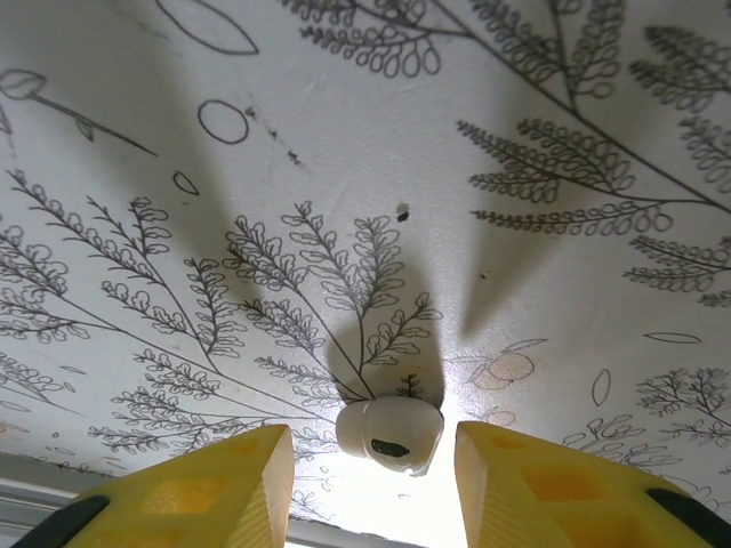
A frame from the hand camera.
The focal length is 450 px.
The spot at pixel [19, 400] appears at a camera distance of 11 centimeters.
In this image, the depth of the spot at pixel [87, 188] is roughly 6 centimeters.
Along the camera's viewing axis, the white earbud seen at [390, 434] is 9 centimeters out.
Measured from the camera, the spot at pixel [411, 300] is 8 centimeters away.
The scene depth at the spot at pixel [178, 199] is 6 centimeters.
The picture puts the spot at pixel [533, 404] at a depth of 10 centimeters.
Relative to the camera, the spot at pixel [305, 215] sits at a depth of 7 centimeters.
